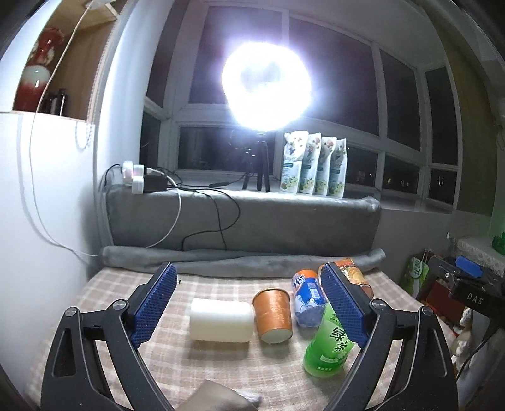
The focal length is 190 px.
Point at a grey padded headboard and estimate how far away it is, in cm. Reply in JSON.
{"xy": [295, 224], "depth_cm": 50.4}
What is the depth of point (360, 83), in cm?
114.3
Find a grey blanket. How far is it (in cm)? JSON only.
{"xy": [209, 263], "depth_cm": 46.0}
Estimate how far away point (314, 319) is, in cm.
29.4
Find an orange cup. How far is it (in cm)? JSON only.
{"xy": [270, 303], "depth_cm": 29.8}
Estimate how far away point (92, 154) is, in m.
0.402
